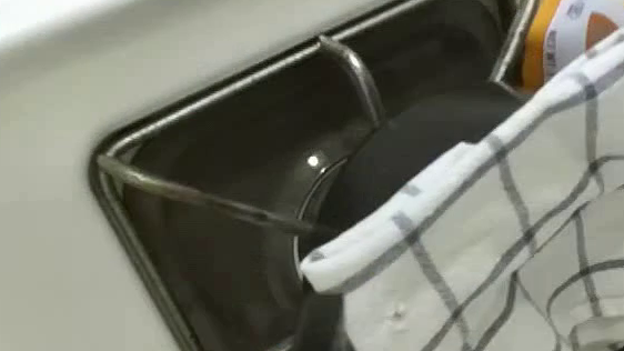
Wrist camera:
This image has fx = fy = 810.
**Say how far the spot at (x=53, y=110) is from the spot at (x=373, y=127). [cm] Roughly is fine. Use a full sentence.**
The vector from the spot at (x=53, y=110) to the spot at (x=373, y=127) has a length of 13 cm.

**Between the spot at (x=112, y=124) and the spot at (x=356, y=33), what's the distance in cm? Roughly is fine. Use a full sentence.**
The spot at (x=356, y=33) lies at a distance from the spot at (x=112, y=124) of about 11 cm.

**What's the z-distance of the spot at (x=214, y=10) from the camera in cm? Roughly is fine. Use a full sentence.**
The distance between the lens and the spot at (x=214, y=10) is 33 cm.

